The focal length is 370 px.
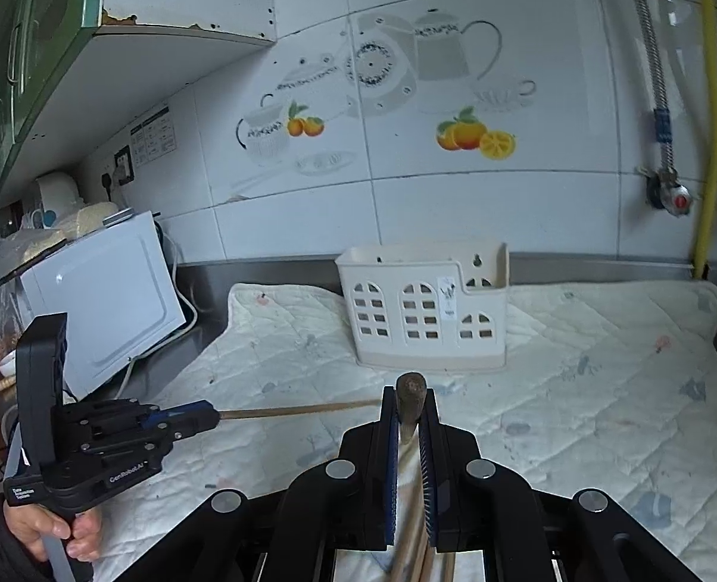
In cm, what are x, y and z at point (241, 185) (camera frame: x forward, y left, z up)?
(59.6, 20.6, 18.3)

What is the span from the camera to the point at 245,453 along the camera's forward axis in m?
0.351

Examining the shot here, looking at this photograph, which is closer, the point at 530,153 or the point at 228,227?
the point at 530,153

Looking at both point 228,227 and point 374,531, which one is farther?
point 228,227

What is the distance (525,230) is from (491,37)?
0.255 meters

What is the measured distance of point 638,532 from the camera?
42mm

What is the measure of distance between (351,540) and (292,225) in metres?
0.553

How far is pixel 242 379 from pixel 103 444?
308 millimetres

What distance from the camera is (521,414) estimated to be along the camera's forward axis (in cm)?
33.0

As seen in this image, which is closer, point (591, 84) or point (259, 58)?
point (591, 84)

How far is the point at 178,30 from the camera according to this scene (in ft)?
1.018

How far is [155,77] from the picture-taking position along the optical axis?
0.444 m

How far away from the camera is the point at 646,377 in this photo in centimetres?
31.7

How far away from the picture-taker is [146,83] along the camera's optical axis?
0.451 meters

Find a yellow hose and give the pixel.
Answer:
(716, 140)

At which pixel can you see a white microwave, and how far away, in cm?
(100,301), 52.9 cm

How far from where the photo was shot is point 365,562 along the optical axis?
0.219 meters

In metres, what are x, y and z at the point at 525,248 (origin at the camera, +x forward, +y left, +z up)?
(0.440, -0.216, 0.057)

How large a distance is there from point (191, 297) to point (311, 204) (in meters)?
0.392
